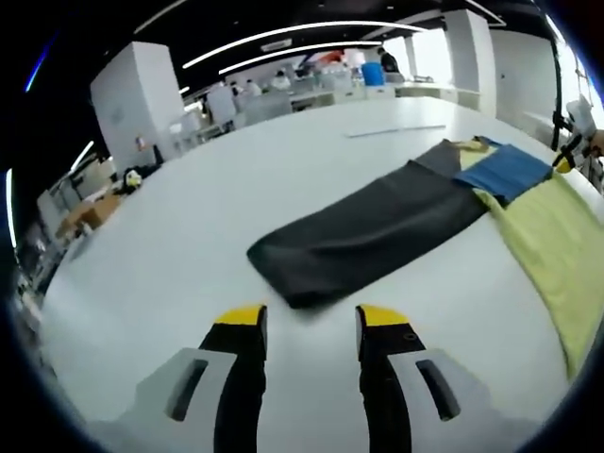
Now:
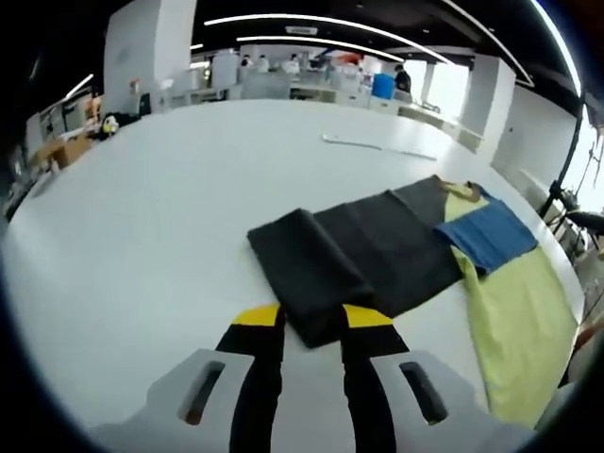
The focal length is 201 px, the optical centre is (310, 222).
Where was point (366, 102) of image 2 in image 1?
[363, 94]
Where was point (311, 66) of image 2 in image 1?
[299, 76]
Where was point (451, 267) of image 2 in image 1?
[476, 203]
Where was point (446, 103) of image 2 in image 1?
[436, 70]
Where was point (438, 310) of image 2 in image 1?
[475, 234]
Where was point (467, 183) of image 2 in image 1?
[474, 138]
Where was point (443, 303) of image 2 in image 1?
[477, 228]
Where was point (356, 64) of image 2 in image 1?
[339, 61]
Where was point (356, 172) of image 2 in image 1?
[378, 154]
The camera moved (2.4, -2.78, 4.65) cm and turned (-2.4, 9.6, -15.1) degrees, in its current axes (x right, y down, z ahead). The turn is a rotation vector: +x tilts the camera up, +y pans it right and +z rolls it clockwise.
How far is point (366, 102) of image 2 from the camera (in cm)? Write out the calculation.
Match in image 1: (363, 94)
Lens distortion: too large to triangulate
Depth by eye: about 195.3 cm
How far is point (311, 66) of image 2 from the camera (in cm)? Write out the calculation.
Match in image 1: (299, 76)
Lens distortion: too large to triangulate
Depth by eye: about 471.0 cm
